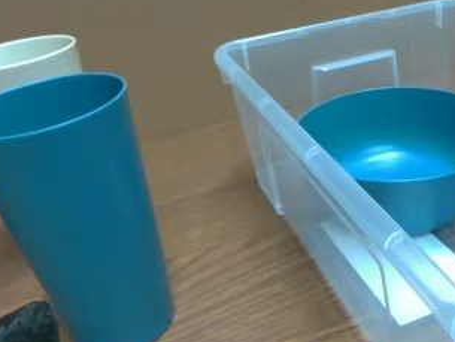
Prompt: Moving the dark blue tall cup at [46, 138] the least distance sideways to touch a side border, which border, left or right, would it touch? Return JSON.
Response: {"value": "left"}

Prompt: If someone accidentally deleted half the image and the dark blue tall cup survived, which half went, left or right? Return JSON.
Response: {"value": "right"}

